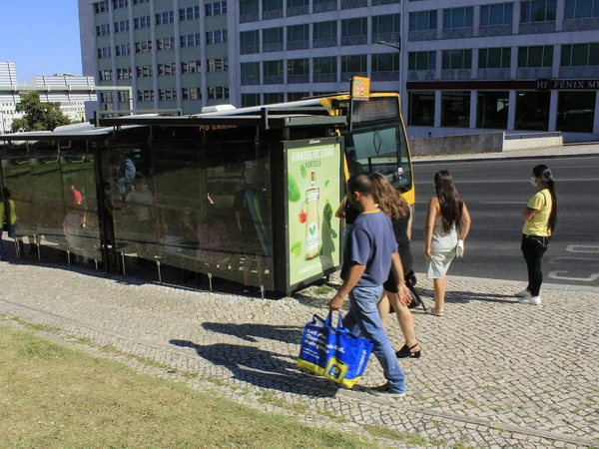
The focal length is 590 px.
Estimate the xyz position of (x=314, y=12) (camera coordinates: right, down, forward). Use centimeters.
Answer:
(145, -1993, 5538)

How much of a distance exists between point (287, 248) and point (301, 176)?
37.6 inches

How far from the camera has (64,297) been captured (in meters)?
8.73

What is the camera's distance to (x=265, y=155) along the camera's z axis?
7434 millimetres

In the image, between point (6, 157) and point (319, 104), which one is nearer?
point (319, 104)

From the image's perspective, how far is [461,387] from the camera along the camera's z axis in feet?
17.0

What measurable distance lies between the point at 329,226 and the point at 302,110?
1806mm

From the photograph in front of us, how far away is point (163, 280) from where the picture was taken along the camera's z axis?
945 cm

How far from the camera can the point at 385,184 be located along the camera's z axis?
213 inches

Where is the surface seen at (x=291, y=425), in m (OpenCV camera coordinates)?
(-0.07, 1.55, 4.54)

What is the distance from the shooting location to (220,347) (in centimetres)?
641

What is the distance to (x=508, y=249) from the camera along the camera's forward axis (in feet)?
36.0

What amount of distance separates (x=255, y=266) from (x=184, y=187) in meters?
1.68

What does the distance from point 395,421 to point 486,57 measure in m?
44.7

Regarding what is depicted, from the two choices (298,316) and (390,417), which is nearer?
(390,417)

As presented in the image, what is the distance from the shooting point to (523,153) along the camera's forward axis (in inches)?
1231

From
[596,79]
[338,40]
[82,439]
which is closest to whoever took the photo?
[82,439]

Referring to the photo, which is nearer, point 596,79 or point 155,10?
point 596,79

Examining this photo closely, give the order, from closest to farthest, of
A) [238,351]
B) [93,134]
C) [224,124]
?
[238,351] → [224,124] → [93,134]

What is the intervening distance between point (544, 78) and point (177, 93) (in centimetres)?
4481

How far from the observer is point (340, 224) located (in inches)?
339

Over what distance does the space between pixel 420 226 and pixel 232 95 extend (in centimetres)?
5468

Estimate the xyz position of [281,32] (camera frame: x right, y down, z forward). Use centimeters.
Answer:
(-185, -1921, 5891)
